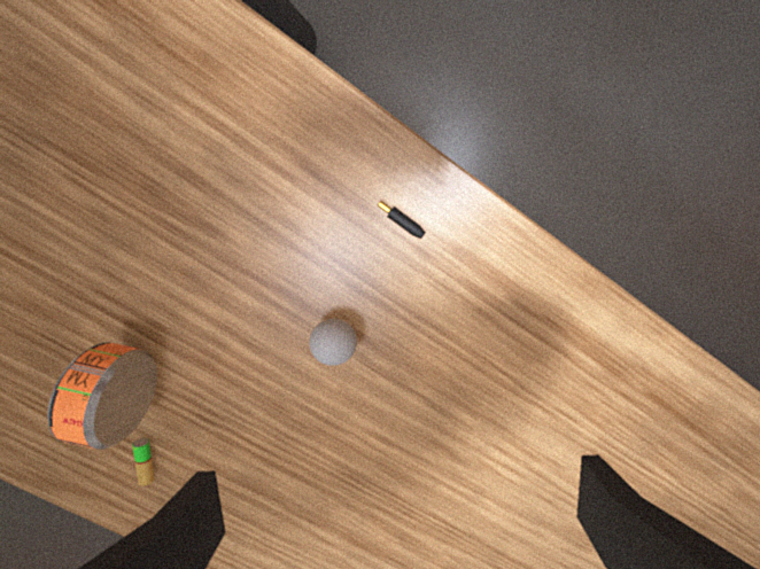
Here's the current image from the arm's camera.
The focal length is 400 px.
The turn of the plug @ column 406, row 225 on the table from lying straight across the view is 34°.
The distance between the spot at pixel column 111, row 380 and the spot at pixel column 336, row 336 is 17.8 cm.
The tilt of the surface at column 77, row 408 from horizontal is 21°.
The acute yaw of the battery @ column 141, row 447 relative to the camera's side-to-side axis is 85°.
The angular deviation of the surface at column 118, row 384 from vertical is 0°.
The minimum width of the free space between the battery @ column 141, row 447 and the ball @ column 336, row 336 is 21.5 cm.
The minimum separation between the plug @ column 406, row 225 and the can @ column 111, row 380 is 24.0 cm.
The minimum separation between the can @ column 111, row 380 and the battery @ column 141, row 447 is 4.3 cm.
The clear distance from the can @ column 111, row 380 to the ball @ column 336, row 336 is 14.6 cm.
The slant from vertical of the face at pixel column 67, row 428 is 86°.
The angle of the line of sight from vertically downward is 19°.
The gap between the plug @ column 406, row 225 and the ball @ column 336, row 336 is 9.2 cm.
